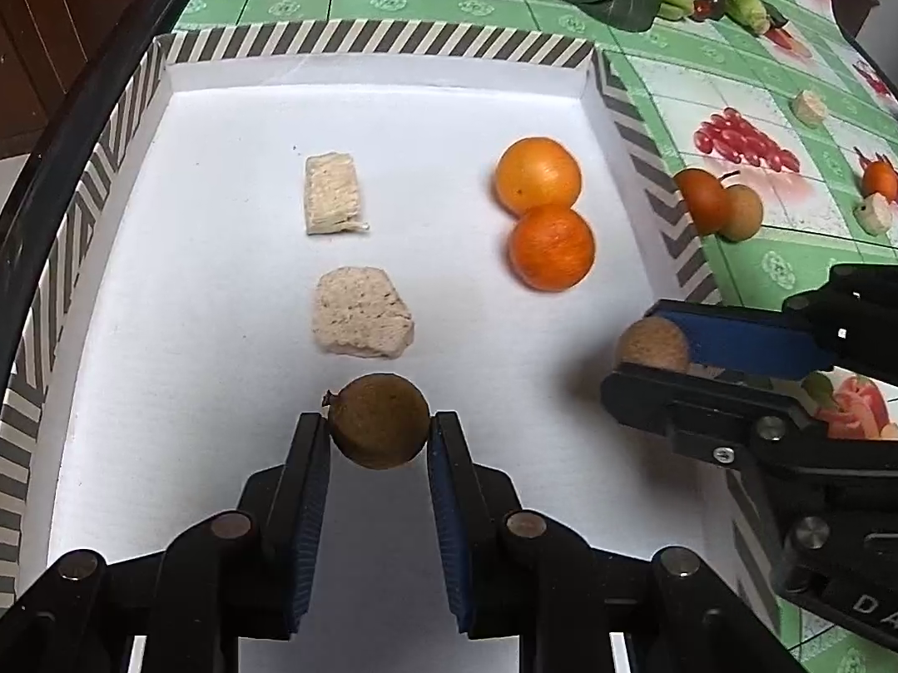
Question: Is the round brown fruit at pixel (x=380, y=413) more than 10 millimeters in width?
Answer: Yep.

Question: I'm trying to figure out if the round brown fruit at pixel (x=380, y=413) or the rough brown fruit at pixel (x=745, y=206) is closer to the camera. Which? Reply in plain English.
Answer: Between the round brown fruit at pixel (x=380, y=413) and the rough brown fruit at pixel (x=745, y=206), the one more in the foreground is the round brown fruit.

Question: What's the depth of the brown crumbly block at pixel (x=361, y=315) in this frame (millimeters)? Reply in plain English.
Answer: From the viewpoint of this photo, the brown crumbly block at pixel (x=361, y=315) is 160 millimeters away.

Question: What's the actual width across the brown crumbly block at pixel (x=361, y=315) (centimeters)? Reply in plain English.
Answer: In reality, the brown crumbly block at pixel (x=361, y=315) is 3.0 centimeters wide.

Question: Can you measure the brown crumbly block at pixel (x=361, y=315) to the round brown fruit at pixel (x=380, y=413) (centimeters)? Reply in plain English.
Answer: The segment joining the brown crumbly block at pixel (x=361, y=315) and the round brown fruit at pixel (x=380, y=413) has a length of 5.2 centimeters.

